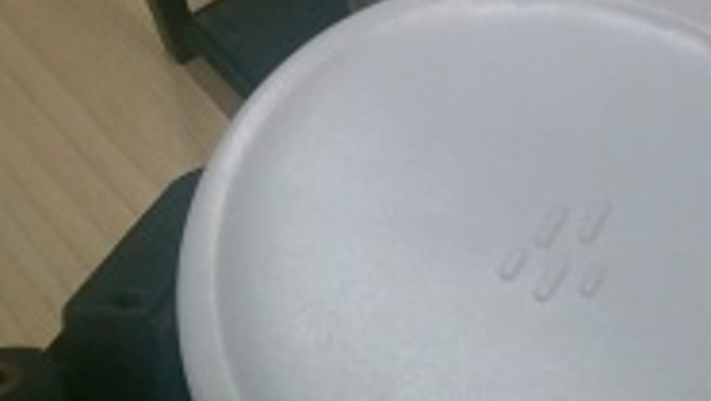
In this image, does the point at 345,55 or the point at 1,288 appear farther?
the point at 1,288

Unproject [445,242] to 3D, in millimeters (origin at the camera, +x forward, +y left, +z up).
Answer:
(75, -8, -4)

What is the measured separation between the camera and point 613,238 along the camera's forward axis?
74 mm

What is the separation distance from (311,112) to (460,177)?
0.64 inches

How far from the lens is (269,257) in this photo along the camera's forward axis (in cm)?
7.6

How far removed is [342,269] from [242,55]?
248 millimetres

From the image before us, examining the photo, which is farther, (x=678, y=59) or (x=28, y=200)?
(x=28, y=200)

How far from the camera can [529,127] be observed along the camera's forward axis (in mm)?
80

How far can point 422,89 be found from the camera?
8.3cm

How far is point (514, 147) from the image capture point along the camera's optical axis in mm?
79

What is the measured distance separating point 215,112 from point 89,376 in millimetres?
243

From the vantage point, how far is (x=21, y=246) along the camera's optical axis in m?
0.288

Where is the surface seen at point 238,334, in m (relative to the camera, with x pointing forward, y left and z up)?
(0.073, 0.010, -0.011)

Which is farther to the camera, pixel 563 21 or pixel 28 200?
pixel 28 200

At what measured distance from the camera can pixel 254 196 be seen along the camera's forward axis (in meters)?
0.079

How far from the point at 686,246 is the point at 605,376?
0.014 metres

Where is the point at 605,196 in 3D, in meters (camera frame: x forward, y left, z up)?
(0.076, -0.023, 0.000)

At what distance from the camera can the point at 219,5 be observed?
1.073 feet

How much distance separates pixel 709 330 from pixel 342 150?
37mm

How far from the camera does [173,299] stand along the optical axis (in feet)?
0.256

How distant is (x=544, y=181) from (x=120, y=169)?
246 mm
